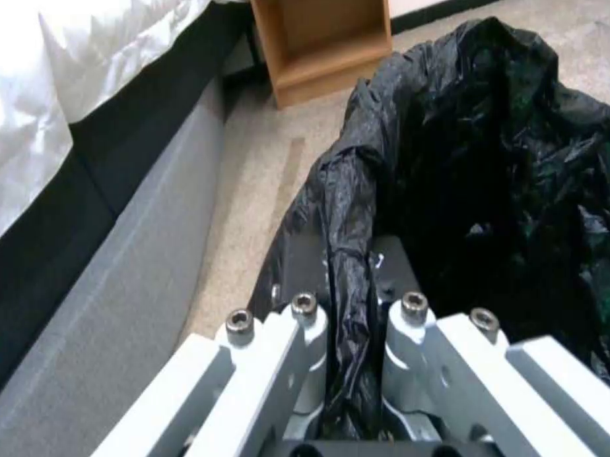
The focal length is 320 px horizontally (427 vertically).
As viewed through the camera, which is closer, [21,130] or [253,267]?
[21,130]

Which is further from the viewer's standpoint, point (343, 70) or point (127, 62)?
point (343, 70)

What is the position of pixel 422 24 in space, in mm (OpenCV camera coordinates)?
(450, -582, 1214)

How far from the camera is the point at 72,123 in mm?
435

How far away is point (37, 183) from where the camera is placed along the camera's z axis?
0.35 metres

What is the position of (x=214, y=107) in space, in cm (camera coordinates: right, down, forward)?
(-28.2, -28.5, 101.7)

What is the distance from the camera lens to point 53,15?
1.201ft

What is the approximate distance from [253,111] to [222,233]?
0.53 metres

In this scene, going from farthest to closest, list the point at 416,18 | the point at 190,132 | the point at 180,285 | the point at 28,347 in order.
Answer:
1. the point at 416,18
2. the point at 190,132
3. the point at 180,285
4. the point at 28,347

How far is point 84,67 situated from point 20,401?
0.987 ft

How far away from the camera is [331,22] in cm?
121.2

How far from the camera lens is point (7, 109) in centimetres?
31.1

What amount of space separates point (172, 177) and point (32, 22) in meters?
0.30

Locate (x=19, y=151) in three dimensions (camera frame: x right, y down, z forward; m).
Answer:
(-0.287, -0.058, 0.324)

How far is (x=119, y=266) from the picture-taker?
46.7 centimetres

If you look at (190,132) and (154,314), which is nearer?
(154,314)

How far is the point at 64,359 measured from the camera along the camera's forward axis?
1.251ft

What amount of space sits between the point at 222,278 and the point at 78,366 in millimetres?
283

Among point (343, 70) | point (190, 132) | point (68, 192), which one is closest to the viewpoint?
point (68, 192)

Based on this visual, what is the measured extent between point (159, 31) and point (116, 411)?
0.48 meters

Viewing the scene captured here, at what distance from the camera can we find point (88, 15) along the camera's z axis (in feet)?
1.37

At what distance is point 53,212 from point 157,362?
0.23 metres

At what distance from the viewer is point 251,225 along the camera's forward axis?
2.413 feet
